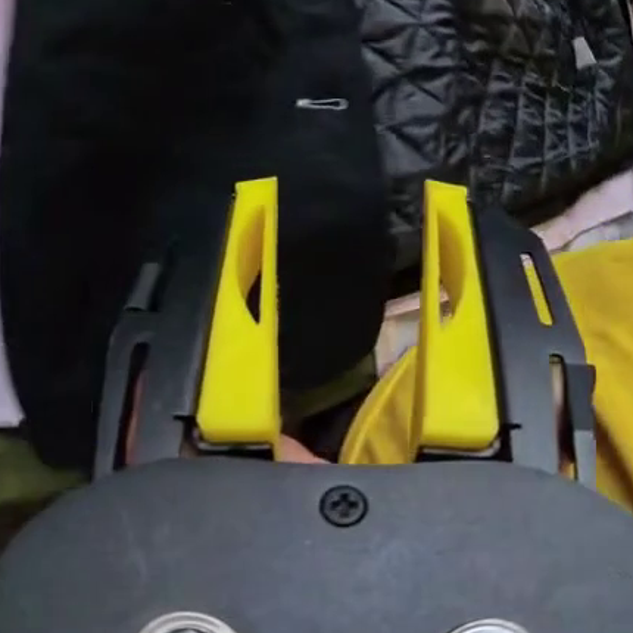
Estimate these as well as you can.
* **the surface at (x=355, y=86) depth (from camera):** 23.7 centimeters
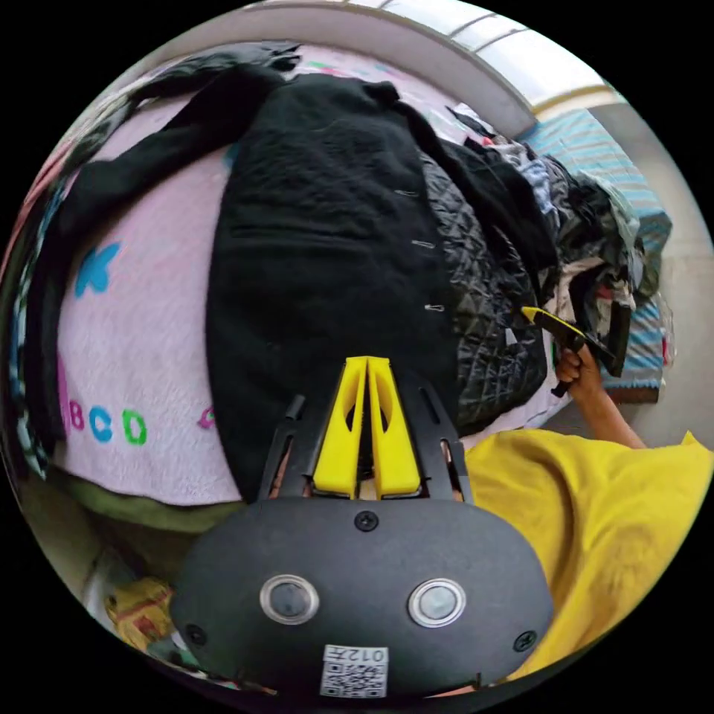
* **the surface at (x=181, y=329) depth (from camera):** 16.8 centimeters
